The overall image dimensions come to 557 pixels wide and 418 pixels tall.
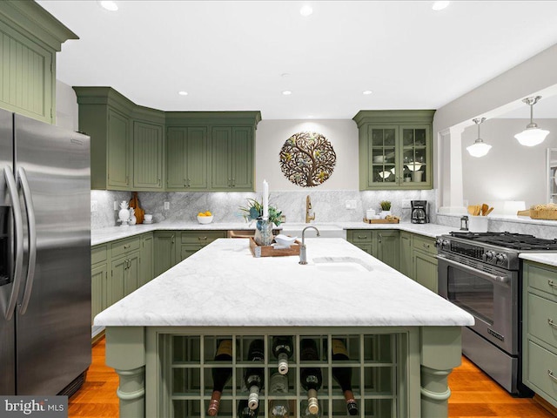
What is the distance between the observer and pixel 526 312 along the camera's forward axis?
2.13 meters

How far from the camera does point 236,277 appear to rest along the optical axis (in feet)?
4.66

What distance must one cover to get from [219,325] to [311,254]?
113cm

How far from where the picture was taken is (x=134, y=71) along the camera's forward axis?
320cm

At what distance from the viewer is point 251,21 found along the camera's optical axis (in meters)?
2.32

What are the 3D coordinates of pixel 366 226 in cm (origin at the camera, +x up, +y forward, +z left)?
(-24, 438, -118)

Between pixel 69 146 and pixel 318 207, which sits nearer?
pixel 69 146

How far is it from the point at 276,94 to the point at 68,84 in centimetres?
229

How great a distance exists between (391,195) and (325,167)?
3.55 ft

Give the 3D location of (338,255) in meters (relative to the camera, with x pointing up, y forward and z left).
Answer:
(-0.28, 1.99, -0.36)

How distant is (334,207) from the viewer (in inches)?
198

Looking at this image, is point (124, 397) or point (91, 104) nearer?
point (124, 397)

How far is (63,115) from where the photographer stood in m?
3.53

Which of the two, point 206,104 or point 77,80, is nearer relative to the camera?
point 77,80

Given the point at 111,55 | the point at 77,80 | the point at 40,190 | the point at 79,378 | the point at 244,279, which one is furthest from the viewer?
the point at 77,80

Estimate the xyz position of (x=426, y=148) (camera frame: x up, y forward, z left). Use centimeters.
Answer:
(86, 468, -212)

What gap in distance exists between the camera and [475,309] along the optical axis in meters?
2.59

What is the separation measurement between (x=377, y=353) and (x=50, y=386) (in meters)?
1.92

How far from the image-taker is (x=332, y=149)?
16.5 feet

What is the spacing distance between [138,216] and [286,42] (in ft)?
10.7

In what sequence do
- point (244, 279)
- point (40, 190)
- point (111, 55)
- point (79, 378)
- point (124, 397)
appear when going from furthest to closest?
point (111, 55) → point (79, 378) → point (40, 190) → point (244, 279) → point (124, 397)

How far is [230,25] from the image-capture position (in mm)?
2379

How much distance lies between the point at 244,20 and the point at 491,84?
8.67 feet
